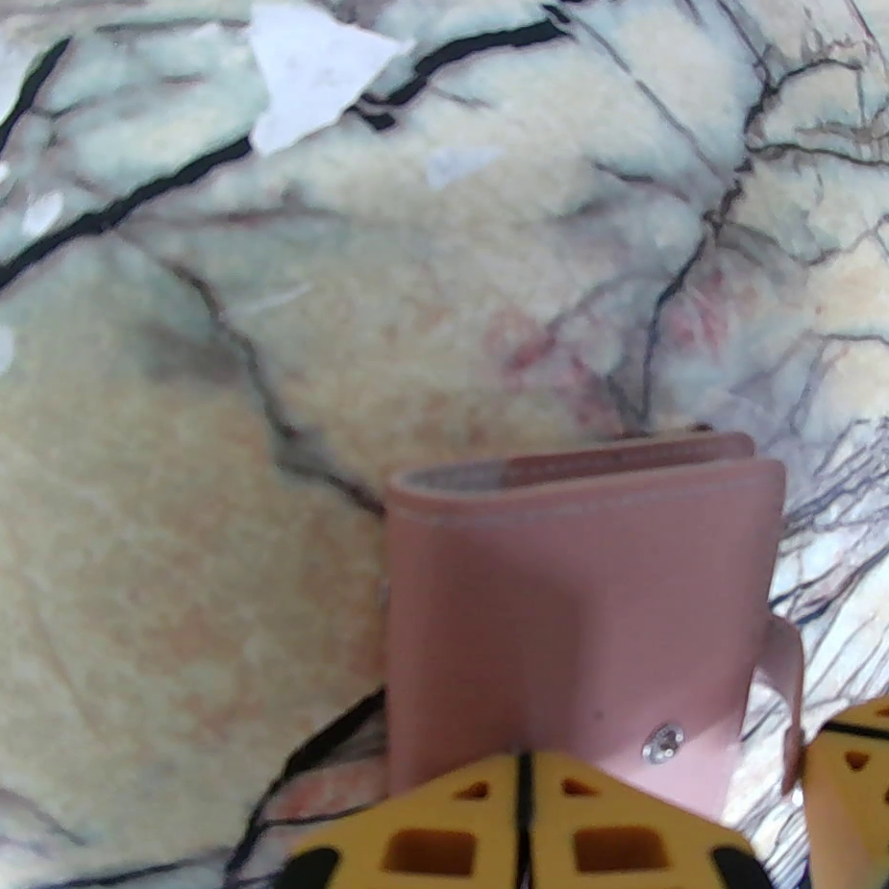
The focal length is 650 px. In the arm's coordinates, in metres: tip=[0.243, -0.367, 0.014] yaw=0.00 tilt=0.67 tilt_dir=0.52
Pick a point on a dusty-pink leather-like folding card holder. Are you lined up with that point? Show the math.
Dusty-pink leather-like folding card holder: pixel (580, 599)
Spot straight below the gripper: (463, 729)
Error right in the image ≈ 0.009 m
Error up in the image ≈ 0.027 m
Image right, in the arm's axes = (cos(yaw), sin(yaw)) = (cos(0.00), sin(0.00)) = (1.000, 0.000)
Image up, in the arm's axes = (-sin(yaw), cos(yaw)) = (0.000, 1.000)
Move = error right × image right + error up × image up = 0.009 × (1.000, 0.000) + 0.027 × (0.000, 1.000) = (0.009, 0.027) m
Goal = tip + move = (0.243, -0.367) + (0.009, 0.027) = (0.252, -0.340) m
Length of the move = √(0.009² + 0.027²) = 0.028 m
Lined up (within 0.02 m)? 0.028 ≥ 0.02, so no
